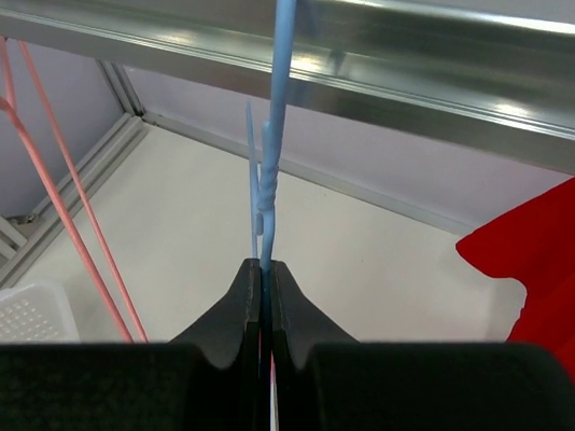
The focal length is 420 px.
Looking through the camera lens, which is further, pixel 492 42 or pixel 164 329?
pixel 164 329

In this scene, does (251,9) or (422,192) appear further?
(422,192)

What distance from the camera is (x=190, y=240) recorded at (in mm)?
645

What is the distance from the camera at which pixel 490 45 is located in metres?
0.07

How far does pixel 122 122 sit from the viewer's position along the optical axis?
29.61 inches

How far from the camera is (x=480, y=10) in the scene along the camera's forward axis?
0.235 ft

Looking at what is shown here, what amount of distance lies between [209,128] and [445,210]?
0.43 meters

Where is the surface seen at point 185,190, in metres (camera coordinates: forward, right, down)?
(0.702, -0.171, -0.042)

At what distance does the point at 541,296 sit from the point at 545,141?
0.39 meters

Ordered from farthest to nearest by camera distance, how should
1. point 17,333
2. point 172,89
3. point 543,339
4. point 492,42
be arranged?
1. point 172,89
2. point 17,333
3. point 543,339
4. point 492,42

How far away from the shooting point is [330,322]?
0.299 feet

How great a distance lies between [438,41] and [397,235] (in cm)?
57.0

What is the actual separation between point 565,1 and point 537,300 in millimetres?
416

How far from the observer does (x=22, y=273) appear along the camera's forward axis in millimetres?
625

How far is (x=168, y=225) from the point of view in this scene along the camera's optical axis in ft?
2.18

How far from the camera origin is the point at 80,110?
28.43 inches

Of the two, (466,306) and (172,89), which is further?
(172,89)

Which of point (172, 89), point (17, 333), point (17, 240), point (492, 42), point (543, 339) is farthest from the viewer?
point (172, 89)

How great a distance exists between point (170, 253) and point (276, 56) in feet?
1.91

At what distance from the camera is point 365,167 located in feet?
2.13

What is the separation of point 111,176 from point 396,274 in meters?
0.51

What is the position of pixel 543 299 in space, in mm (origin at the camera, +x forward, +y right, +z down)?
(399, 238, 78)

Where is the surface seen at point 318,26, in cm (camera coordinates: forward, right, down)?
(8.4, 0.6, -3.7)
